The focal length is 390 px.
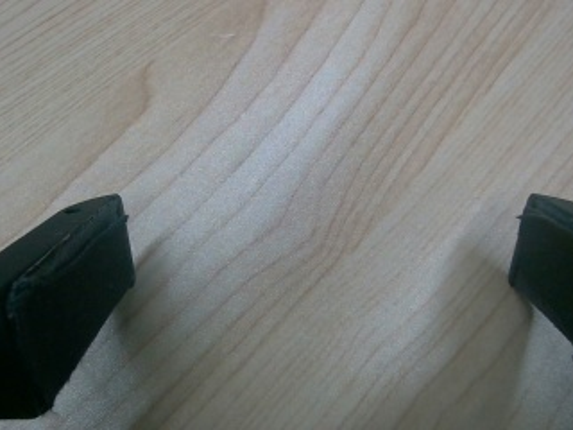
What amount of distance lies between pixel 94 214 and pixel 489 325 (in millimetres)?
93

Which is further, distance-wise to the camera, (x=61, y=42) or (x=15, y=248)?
(x=61, y=42)

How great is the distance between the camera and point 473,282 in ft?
0.319

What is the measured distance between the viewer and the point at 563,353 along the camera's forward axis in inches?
3.58

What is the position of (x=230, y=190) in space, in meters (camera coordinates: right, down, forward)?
(-0.015, -0.007, 0.107)

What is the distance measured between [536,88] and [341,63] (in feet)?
0.201

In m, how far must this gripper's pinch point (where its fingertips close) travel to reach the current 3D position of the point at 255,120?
0.040

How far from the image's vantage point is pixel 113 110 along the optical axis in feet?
0.381

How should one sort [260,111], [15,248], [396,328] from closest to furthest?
[15,248]
[396,328]
[260,111]

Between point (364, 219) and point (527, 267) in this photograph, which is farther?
point (364, 219)

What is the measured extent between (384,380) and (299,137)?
0.223ft

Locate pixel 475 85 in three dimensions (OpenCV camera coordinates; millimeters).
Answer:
(59, -40, 120)

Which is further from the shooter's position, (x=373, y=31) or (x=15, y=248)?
(x=373, y=31)

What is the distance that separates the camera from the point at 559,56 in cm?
12.4

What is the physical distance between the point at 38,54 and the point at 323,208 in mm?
104

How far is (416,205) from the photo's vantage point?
0.344 ft

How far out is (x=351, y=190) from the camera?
0.349 ft

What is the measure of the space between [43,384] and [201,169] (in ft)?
0.211

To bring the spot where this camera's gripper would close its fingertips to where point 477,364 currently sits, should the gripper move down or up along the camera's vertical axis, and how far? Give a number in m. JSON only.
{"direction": "down", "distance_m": 0.029}

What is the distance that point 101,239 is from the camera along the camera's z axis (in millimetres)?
74

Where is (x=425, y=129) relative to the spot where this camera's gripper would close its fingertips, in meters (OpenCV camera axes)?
(0.029, -0.032, 0.001)

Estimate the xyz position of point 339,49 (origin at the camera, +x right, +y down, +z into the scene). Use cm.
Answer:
(1.7, -5.4, 12.5)

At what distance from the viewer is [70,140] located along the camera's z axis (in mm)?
112

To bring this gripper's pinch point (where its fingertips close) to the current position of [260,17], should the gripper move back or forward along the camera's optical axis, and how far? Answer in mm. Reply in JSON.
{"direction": "forward", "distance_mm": 18}

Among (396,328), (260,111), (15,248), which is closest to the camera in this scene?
(15,248)

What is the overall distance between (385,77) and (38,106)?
0.349 feet

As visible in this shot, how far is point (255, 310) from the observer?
9.5 centimetres
